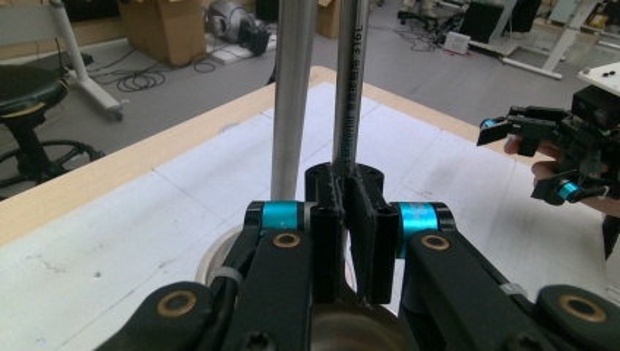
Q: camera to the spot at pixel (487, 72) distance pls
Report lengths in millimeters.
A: 2643 mm, roughly.
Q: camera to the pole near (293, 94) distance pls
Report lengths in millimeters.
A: 168 mm, roughly.
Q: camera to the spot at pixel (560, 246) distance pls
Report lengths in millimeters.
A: 383 mm, roughly.
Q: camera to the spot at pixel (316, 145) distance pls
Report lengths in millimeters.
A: 485 mm, roughly.
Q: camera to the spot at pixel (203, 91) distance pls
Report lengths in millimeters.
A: 1871 mm, roughly.
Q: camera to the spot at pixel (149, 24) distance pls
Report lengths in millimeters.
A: 1963 mm, roughly.
